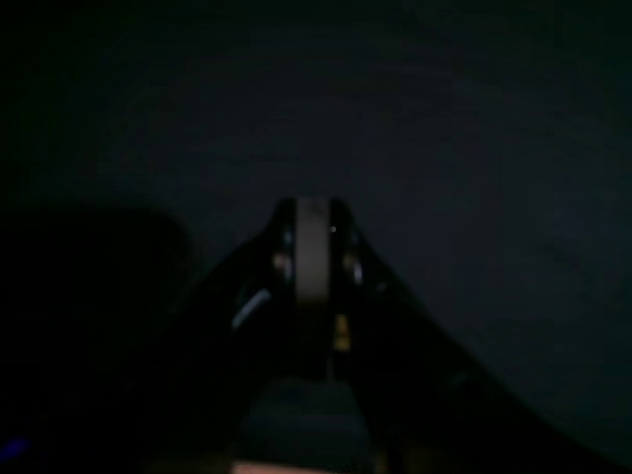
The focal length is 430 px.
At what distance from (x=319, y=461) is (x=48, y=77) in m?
0.173

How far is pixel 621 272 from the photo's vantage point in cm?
16.5

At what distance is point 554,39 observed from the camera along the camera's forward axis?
6.44 inches

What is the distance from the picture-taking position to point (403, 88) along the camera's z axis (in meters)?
0.161

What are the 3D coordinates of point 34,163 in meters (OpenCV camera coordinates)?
(-0.103, -0.027, 0.155)

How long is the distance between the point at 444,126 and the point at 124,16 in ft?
0.405

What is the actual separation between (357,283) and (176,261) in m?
0.096

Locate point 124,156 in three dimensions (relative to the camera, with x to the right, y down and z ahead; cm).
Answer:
(-7.0, -2.9, 15.6)

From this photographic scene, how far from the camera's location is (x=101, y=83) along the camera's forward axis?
0.156m

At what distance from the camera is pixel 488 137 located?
16.3cm

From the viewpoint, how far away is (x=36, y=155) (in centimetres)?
15.5

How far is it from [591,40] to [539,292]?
9.7 centimetres

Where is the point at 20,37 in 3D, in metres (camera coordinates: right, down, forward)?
(-0.107, -0.072, 0.154)

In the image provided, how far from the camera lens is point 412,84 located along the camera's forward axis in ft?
0.529

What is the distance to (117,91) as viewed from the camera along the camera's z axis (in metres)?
0.156

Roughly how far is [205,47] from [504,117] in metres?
0.113

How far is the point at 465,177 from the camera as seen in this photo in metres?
0.162

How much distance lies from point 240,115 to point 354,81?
44mm
